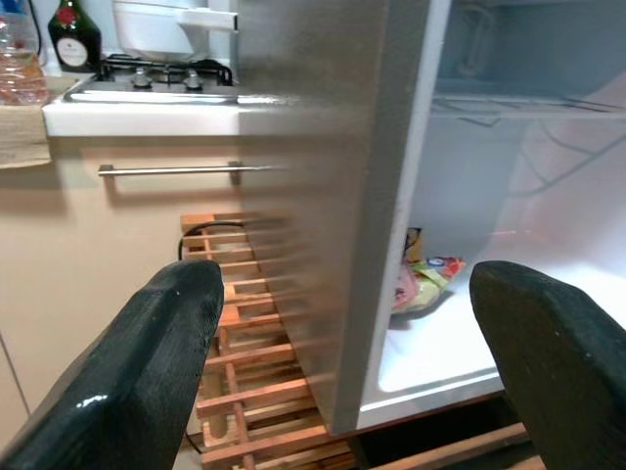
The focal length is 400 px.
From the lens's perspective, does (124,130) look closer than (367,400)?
No

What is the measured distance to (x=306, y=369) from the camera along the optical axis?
0.334 meters

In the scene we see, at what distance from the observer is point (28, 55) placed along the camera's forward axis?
0.486 meters

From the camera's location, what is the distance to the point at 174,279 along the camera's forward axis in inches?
3.16

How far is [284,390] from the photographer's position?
1.107 feet

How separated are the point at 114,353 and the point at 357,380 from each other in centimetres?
23.1

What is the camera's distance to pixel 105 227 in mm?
600

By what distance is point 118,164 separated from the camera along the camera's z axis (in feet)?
1.846

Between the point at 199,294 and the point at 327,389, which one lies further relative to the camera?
the point at 327,389

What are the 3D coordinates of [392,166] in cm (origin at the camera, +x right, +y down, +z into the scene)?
(3.9, -3.5, 20.0)

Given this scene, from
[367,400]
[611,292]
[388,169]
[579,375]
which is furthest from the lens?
[611,292]

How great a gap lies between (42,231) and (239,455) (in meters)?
0.475

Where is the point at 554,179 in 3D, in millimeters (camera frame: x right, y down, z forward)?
(312, -74, 516)

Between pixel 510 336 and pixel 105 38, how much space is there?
110.1 centimetres

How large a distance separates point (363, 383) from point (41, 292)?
0.576 metres

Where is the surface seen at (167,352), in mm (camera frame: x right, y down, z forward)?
(-25, 19, 67)

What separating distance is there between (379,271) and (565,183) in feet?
1.330

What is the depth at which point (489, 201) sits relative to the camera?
1.710 ft

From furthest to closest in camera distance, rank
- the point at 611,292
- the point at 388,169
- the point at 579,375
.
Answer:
the point at 611,292 → the point at 388,169 → the point at 579,375

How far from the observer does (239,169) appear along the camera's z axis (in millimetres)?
600

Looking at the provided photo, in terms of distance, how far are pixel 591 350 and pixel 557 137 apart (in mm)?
513

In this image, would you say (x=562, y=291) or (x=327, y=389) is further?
(x=327, y=389)

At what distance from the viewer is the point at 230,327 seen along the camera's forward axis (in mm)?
397
